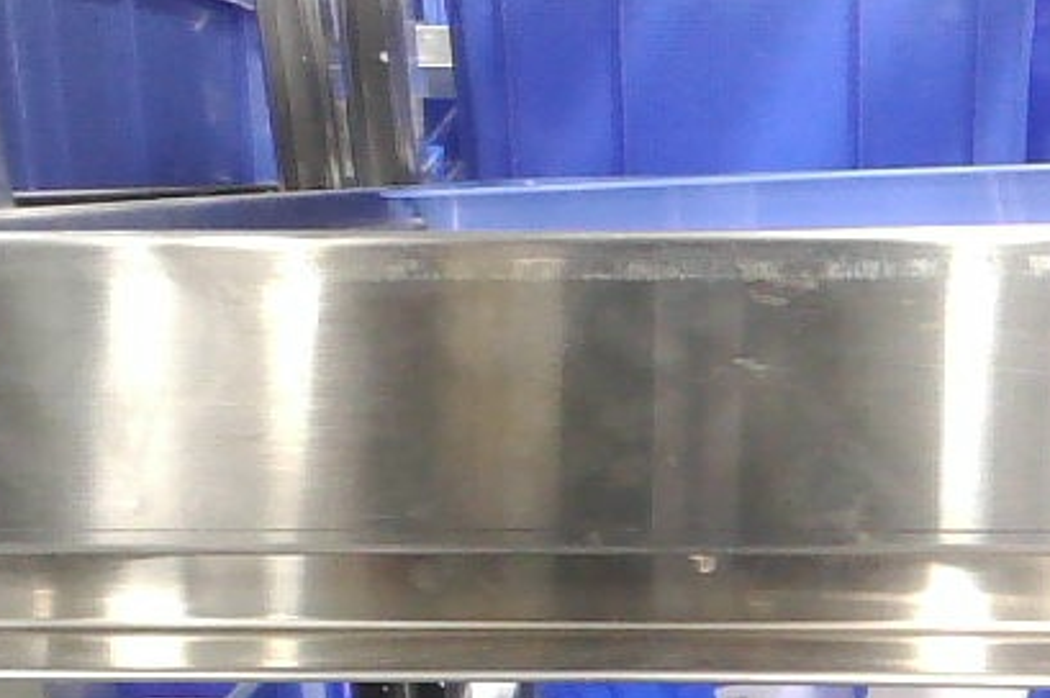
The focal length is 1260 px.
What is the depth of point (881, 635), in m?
0.308
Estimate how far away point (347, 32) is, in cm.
101.0
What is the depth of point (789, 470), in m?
0.269
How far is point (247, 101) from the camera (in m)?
1.041
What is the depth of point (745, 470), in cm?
26.9
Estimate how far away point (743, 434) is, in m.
0.267
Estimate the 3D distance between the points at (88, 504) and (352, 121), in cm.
83.8
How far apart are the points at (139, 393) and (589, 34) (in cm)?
53.4
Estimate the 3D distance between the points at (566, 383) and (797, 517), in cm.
5.7
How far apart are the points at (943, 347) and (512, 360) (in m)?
0.089
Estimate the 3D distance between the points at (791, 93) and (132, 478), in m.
0.555
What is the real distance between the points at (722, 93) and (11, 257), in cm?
54.1
